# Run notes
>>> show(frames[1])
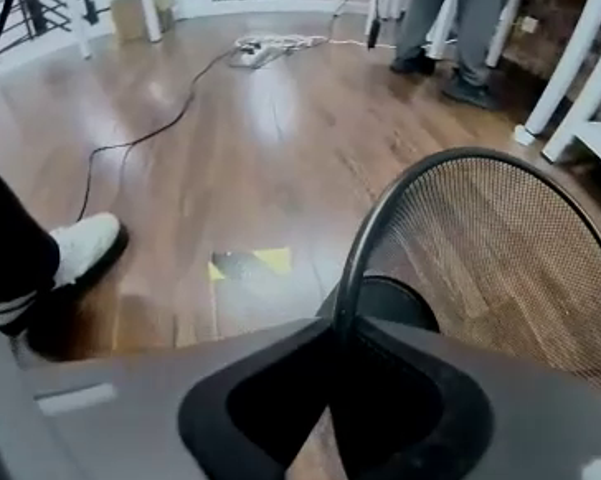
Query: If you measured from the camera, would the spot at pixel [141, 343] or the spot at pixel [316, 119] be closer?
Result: The spot at pixel [141, 343] is closer to the camera.
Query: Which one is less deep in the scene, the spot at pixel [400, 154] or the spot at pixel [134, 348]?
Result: It looks like the spot at pixel [134, 348] is nearer.
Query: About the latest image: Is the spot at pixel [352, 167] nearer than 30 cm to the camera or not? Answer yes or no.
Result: No
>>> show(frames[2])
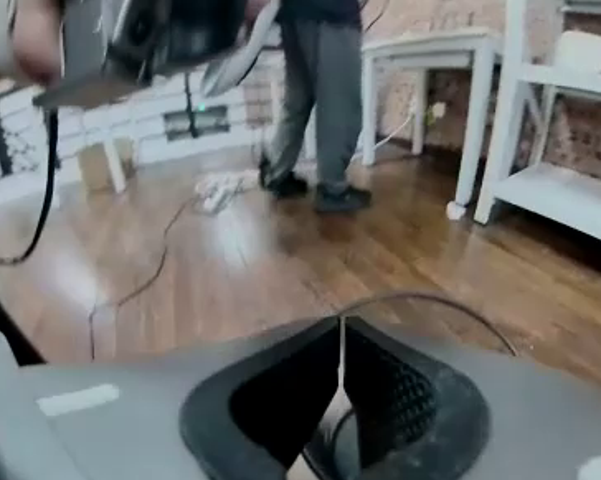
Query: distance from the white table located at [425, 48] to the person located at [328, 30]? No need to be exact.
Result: I get 52 cm.
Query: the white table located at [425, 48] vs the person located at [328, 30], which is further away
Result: It's the white table.
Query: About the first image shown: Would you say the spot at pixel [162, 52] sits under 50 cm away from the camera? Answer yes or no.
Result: No
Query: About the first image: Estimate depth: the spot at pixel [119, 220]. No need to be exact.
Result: The spot at pixel [119, 220] sits about 51 cm away.
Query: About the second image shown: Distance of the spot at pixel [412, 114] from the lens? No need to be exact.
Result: I'd say 163 cm.
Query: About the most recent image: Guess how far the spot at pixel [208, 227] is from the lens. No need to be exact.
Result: Close to 114 cm.
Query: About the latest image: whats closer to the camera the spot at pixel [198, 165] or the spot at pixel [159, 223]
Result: The spot at pixel [159, 223] is in front.
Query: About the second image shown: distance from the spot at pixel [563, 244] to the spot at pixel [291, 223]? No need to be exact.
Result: About 110 cm apart.
